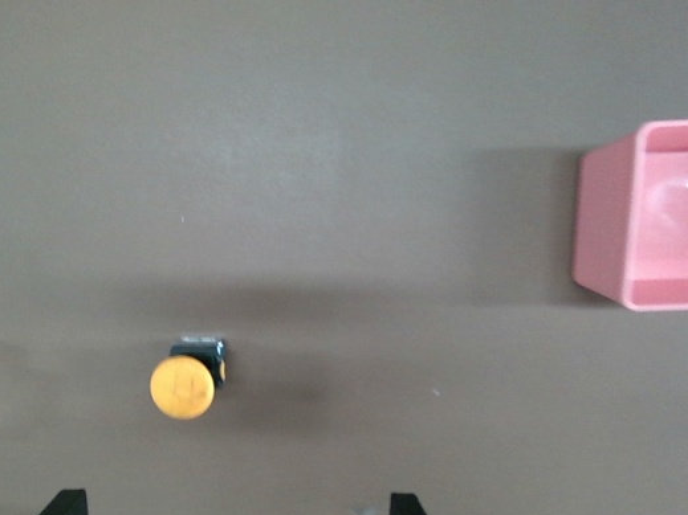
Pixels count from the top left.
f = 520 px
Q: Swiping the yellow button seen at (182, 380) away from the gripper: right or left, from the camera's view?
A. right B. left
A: B.
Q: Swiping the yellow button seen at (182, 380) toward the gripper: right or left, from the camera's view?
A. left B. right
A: B.
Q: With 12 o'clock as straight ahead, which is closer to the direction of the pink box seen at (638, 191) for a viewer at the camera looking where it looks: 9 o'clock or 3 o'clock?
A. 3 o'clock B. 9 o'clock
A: A.
